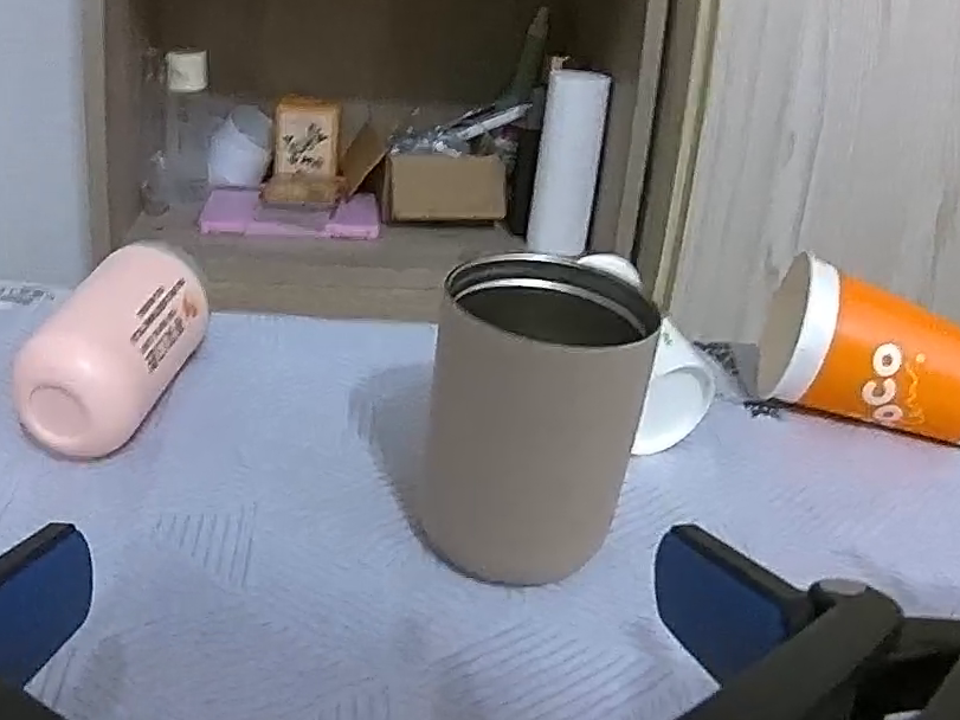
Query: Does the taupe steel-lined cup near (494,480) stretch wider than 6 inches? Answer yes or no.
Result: No
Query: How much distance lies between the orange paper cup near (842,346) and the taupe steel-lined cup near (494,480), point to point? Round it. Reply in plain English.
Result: The distance of the orange paper cup near (842,346) from the taupe steel-lined cup near (494,480) is about 9 inches.
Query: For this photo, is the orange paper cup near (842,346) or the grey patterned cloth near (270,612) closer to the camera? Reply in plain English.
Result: Looking at the orange paper cup near (842,346) and the grey patterned cloth near (270,612), what sits nearer the lens is the grey patterned cloth.
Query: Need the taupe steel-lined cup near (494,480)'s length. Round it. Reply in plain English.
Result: Measured end to end, the taupe steel-lined cup near (494,480) is approximately 5 inches.
